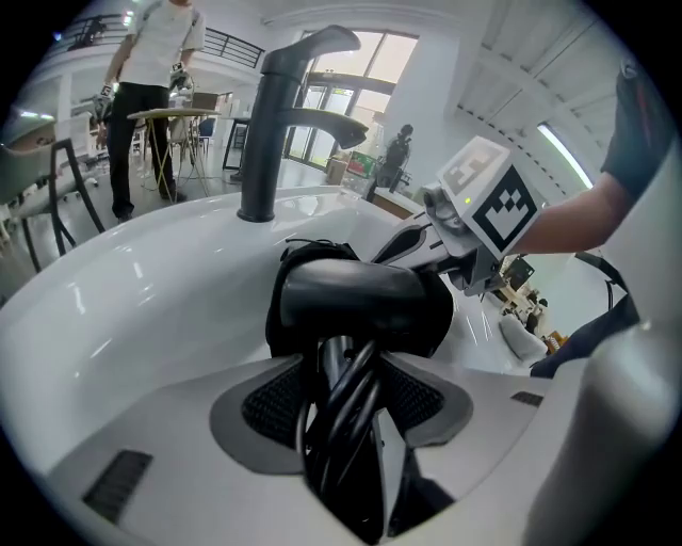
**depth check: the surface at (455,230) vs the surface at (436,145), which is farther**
the surface at (436,145)

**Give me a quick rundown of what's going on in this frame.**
A gripper is holding a bundle of black cord by a dark, rounded object at a glossy white basin with a black faucet. A second gripper with black-and-white markers on it reaches in from the right, next to someone's arm. Behind them is a bright, open room with a person standing near a small table.

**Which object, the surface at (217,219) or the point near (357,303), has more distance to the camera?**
the surface at (217,219)

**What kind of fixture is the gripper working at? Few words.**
a glossy white sink basin

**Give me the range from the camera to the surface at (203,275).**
10.5 centimeters

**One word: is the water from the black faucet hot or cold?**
Unknown; a photo can't show the water temperature.

